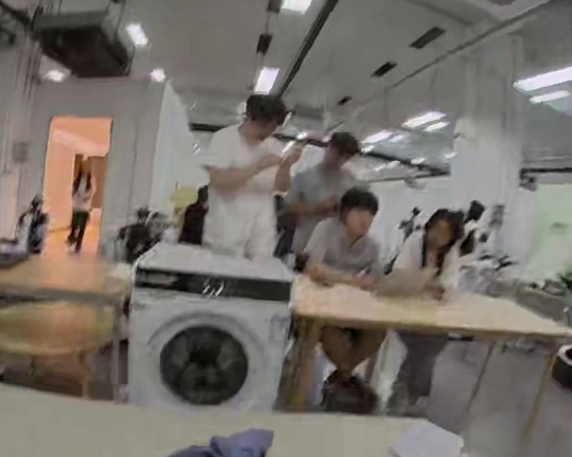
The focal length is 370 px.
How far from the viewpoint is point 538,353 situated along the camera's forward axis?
3.749 meters

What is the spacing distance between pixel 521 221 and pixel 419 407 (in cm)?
534.0

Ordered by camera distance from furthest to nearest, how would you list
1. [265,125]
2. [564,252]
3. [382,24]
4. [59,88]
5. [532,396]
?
[382,24]
[59,88]
[564,252]
[532,396]
[265,125]

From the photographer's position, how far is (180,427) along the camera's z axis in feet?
2.432

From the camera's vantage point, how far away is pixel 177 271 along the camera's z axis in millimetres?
1245

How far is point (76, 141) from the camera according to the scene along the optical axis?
218.66 inches

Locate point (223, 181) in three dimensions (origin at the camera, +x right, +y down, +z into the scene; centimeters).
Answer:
(-30.8, -24.4, 186.3)

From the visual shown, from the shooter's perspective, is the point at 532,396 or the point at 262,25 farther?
the point at 262,25

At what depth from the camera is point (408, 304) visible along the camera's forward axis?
5.574ft

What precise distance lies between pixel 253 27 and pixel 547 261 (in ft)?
23.281

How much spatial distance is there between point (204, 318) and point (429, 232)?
1545 millimetres

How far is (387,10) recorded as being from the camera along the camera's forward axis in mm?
6267

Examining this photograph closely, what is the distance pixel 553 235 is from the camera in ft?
13.470

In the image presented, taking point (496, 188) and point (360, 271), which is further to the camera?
point (496, 188)

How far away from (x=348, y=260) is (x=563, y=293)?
3262 millimetres

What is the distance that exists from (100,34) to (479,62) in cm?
608.6

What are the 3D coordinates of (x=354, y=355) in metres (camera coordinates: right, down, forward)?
(0.404, 0.713, 2.036)

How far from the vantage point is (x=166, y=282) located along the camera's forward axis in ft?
4.057

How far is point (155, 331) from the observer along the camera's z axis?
124.2 cm

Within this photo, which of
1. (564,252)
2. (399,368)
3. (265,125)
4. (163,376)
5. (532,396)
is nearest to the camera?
(163,376)

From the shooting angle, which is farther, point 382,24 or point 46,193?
point 382,24

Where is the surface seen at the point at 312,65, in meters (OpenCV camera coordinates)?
(0.727, -4.110, 8.950)

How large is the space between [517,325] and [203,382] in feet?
5.110
